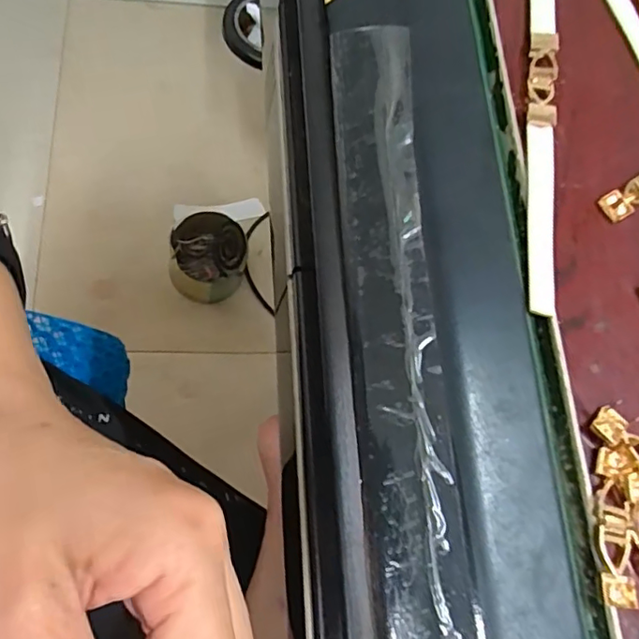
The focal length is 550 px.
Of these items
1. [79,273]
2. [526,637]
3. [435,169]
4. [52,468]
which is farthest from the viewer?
[79,273]

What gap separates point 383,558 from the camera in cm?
19.4

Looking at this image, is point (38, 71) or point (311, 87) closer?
point (311, 87)

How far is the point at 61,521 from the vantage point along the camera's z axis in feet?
0.432

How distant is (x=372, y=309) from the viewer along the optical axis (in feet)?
0.720

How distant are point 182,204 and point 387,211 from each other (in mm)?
848

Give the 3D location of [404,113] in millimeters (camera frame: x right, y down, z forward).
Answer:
(35, -89, 244)

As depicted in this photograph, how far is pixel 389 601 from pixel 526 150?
188 mm

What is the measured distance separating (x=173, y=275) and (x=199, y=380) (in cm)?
18.6

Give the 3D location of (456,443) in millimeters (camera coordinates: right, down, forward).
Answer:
(48, 44, 206)

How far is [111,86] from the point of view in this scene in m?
1.073

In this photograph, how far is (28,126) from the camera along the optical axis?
3.956 feet

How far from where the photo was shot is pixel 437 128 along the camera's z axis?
9.60 inches

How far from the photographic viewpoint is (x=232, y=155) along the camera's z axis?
40.27 inches

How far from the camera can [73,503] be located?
13.4 centimetres

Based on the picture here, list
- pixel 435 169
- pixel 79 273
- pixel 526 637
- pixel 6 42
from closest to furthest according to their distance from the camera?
pixel 526 637 → pixel 435 169 → pixel 79 273 → pixel 6 42

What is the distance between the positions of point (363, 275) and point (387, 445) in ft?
0.214

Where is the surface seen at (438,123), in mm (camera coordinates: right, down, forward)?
(50, -84, 245)

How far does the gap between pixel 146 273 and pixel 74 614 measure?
0.882 meters

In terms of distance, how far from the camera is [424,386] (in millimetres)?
210

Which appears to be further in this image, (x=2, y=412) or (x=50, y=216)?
(x=50, y=216)

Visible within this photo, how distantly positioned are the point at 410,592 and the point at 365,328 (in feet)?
0.302

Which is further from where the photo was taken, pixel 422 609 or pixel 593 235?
pixel 593 235
